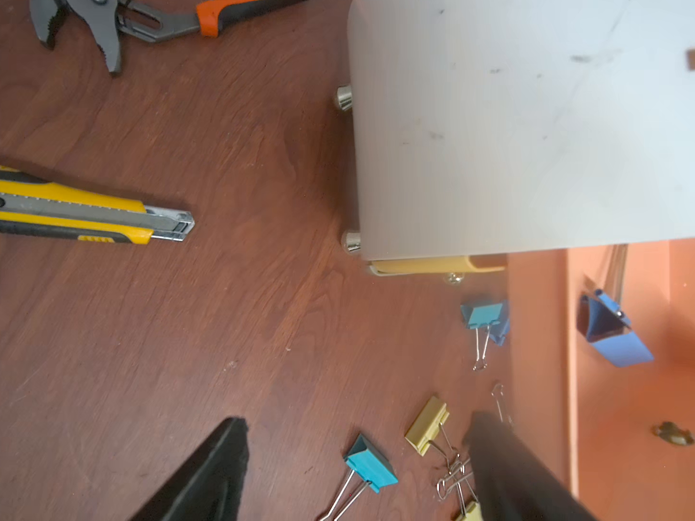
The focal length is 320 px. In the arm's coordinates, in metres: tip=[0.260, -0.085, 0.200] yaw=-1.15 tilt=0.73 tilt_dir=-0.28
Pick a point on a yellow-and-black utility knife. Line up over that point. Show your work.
Yellow-and-black utility knife: at (10, 205)
Where the gripper would land: (243, 321)
Error right in the image ≈ -0.134 m
Error up in the image ≈ 0.077 m
Image right, in the arm's axes = (cos(yaw), sin(yaw)) = (cos(-1.15), sin(-1.15)) = (0.408, -0.913)
Image up, in the arm's axes = (-sin(yaw), cos(yaw)) = (0.913, 0.408)
Move = error right · image right + error up · image up = -0.134 · (0.408, -0.913) + 0.077 · (0.913, 0.408) = (0.016, 0.154) m
Target = tip + move = (0.260, -0.085) + (0.016, 0.154) = (0.276, 0.069) m
Length of the move = √(0.016² + 0.154²) = 0.155 m
Already lined up (within 0.02 m)? 0.155 ≥ 0.02, so no
